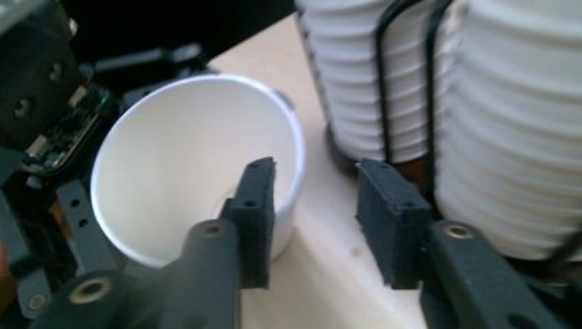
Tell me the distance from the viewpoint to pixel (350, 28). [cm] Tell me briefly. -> 15.3 centimeters.
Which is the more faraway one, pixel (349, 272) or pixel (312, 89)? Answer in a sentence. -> That's pixel (312, 89).
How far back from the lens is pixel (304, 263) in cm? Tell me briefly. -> Somewhere near 19.9 centimeters.
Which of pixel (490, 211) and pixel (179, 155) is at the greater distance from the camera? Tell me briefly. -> Pixel (179, 155), by depth.
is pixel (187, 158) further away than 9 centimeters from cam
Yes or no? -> yes
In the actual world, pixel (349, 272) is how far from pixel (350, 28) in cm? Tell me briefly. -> Close to 14.2 centimeters.
